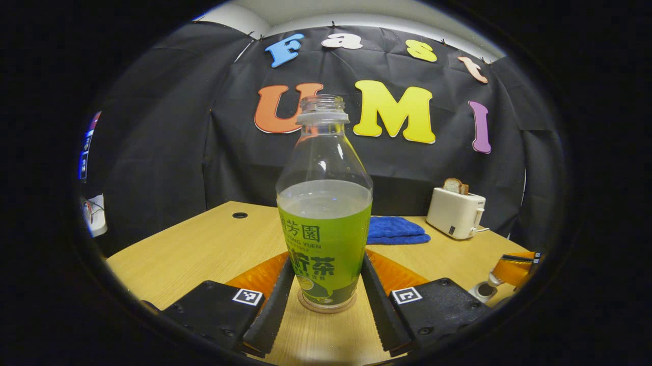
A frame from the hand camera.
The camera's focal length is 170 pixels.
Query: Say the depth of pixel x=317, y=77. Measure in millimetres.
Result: 516 millimetres
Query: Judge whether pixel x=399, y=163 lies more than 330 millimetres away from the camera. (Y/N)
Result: Y
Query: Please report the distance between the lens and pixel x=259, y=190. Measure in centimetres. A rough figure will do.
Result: 61 centimetres
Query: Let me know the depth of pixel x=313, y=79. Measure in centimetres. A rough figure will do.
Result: 52 centimetres
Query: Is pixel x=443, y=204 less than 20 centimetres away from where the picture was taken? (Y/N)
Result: N
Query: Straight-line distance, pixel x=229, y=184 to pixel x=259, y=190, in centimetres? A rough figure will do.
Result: 15 centimetres
